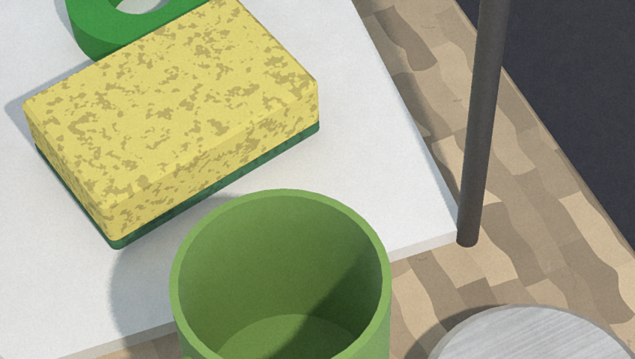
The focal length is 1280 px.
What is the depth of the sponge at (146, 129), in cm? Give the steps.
Physical span ≈ 10.8 cm
Edge pixels: (61, 181), (284, 48)
Apparent span = √((284 - 61)² + (181 - 48)²) = 260 px
Depth = focal length × physical span / apparent span = 1280 × 10.8 / 260 = 53.2 cm
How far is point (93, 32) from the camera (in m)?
0.562
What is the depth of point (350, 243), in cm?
44.4
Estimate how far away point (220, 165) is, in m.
0.520
